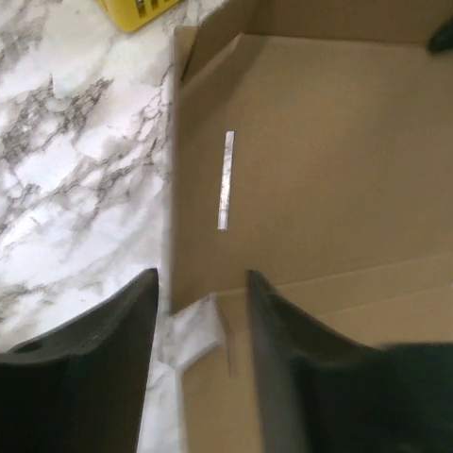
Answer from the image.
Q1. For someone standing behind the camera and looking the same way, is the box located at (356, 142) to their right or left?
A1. right

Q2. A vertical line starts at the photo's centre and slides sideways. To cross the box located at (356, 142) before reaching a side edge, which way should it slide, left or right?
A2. right

